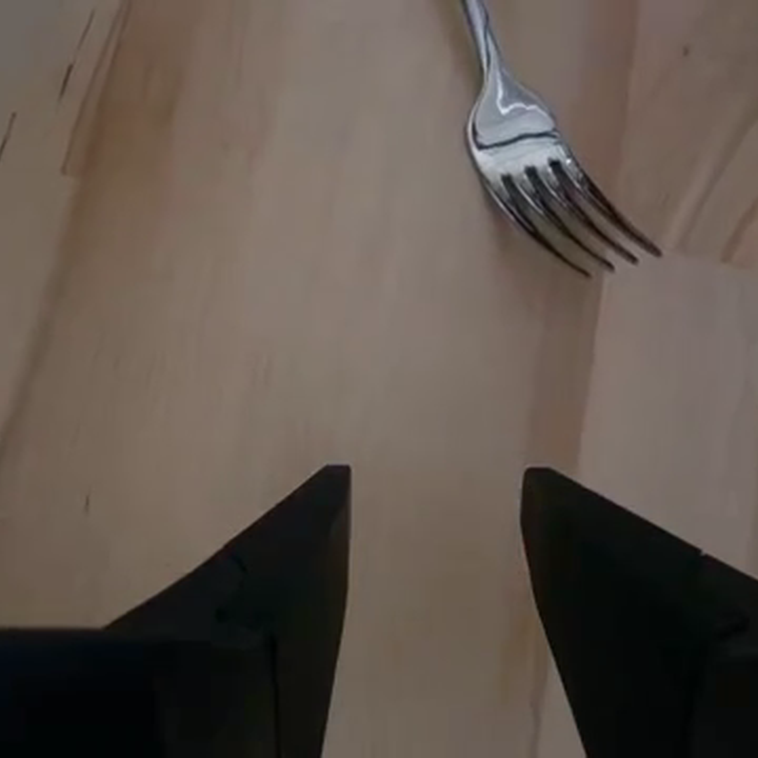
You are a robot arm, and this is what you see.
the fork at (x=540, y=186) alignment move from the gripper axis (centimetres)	right: 3.1; up: 4.3
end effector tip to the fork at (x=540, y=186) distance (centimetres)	10.6
